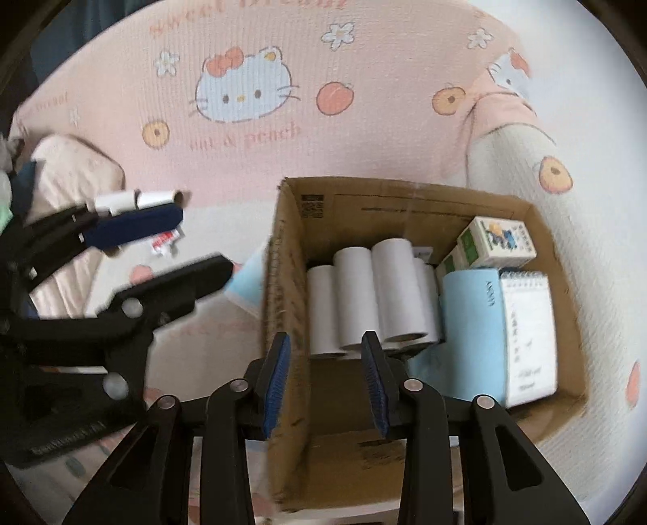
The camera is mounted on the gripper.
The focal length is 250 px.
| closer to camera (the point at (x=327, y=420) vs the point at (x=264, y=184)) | The point at (x=327, y=420) |
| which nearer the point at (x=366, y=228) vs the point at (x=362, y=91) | The point at (x=366, y=228) |
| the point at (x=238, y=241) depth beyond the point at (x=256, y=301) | 7.3 centimetres |
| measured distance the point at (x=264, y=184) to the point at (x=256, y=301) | 23.3 centimetres |
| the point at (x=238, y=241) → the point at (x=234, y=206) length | 7.3 centimetres |
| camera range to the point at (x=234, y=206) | 40.4 centimetres |
